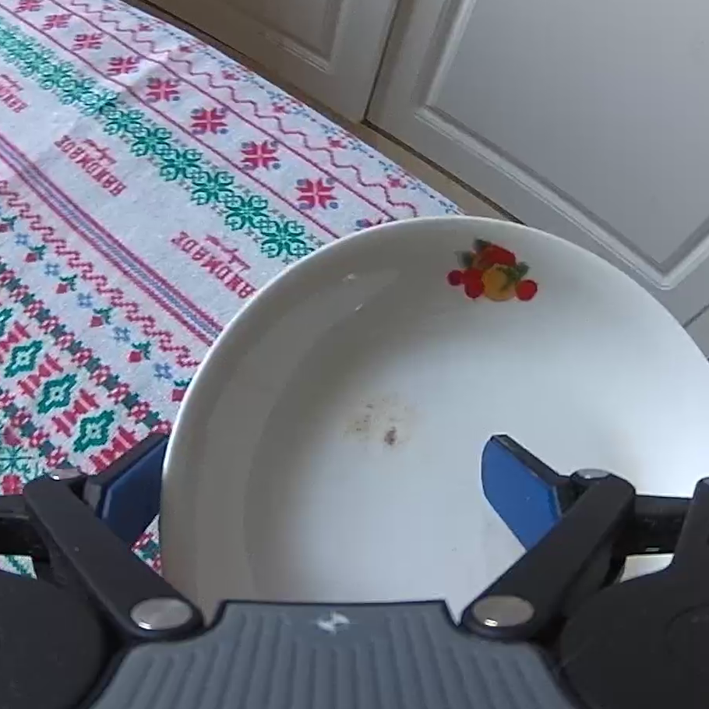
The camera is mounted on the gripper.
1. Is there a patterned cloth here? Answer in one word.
Yes
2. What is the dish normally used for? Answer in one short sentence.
It is normally used for holding or serving food.
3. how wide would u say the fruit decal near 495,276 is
roughly 17 mm
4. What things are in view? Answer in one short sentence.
A white dish with a fruit design, a patterned cloth, white panelled doors and a gripper are in view.
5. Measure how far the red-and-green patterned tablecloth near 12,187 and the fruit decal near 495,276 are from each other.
roughly 181 mm
